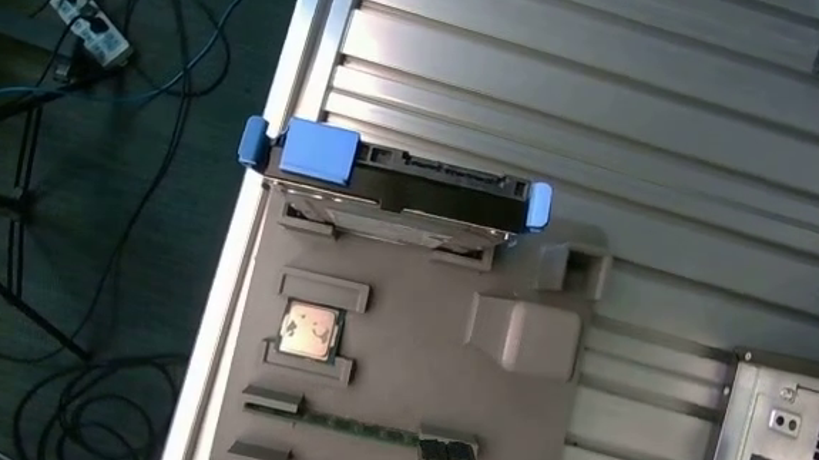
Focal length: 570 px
If this photo were converted to a disparity image with closer points shown lighter, which would be lighter, the thin memory stick seen at (x=361, y=426) or the disk seen at (x=430, y=183)? the disk
Suppose a depth sensor read the square processor chip seen at (x=309, y=328) as exactly as far away as the disk seen at (x=430, y=183), and the reading for the disk seen at (x=430, y=183) was accurate. Was the reading for the square processor chip seen at (x=309, y=328) too low or too high? too low
